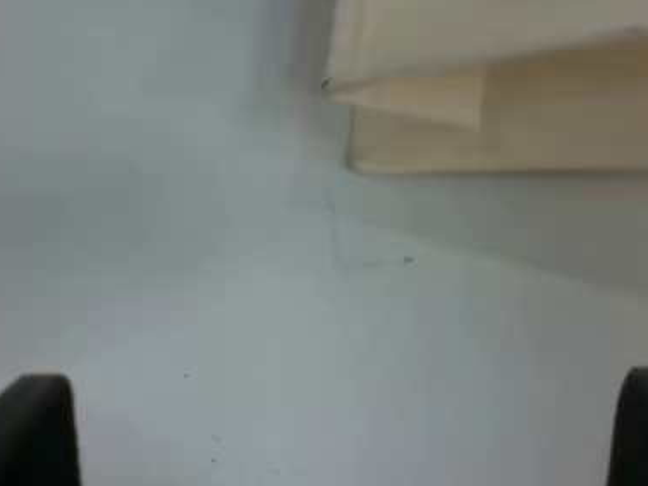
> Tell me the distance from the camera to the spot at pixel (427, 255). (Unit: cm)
approx. 40.1 centimeters
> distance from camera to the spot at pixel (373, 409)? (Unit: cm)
approx. 37.0 centimeters
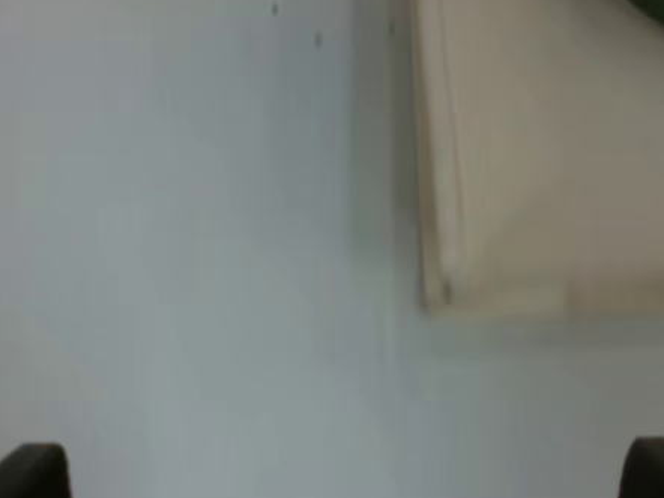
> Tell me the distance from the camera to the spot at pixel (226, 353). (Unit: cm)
approx. 40.1 centimeters
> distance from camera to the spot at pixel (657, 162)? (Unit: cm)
approx. 37.1 centimeters
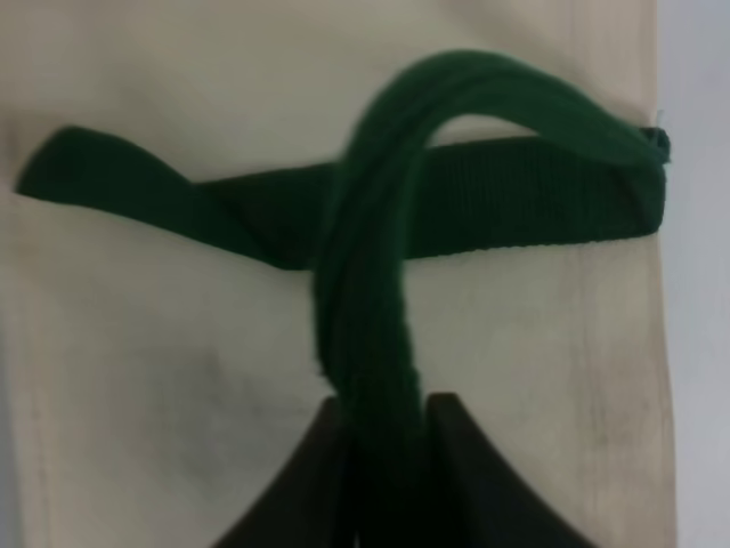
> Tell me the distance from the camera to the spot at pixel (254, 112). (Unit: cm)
approx. 28.1 centimeters
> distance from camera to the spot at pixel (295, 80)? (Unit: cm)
approx. 28.0 centimeters
